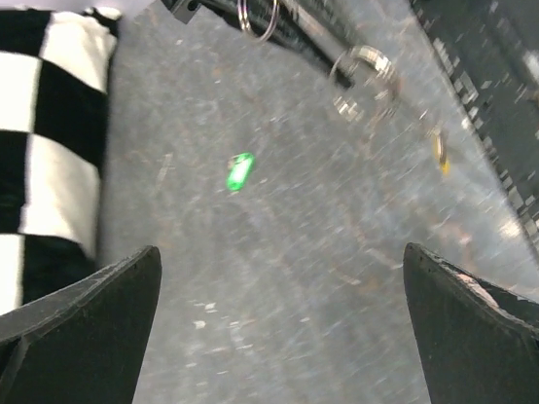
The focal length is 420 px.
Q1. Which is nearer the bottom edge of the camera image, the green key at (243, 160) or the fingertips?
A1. the fingertips

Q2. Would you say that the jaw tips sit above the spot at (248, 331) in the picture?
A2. yep

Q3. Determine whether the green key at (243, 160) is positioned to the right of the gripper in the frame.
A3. nope

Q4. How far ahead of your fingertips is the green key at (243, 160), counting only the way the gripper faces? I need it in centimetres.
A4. 29

